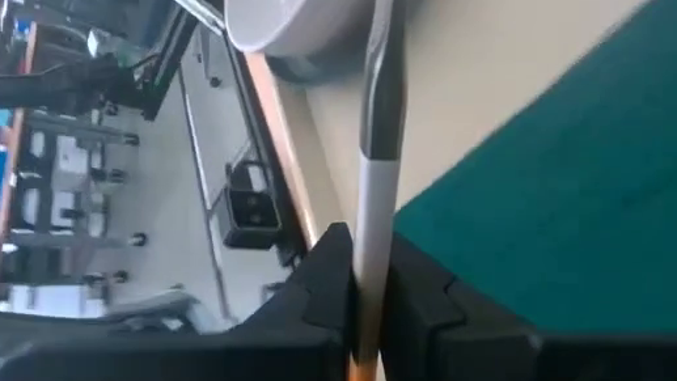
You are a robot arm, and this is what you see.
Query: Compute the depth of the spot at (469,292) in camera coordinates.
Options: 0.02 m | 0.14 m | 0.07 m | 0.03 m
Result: 0.07 m
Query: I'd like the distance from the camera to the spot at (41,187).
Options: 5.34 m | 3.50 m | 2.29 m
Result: 3.50 m
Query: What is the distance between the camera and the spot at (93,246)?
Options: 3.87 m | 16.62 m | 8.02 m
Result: 3.87 m
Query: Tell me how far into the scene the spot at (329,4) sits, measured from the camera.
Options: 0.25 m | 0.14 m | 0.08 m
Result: 0.25 m
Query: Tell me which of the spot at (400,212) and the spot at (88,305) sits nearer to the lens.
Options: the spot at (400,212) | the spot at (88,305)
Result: the spot at (400,212)
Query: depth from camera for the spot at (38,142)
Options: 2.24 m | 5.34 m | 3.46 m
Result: 3.46 m
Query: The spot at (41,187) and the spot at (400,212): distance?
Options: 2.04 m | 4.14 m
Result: 4.14 m
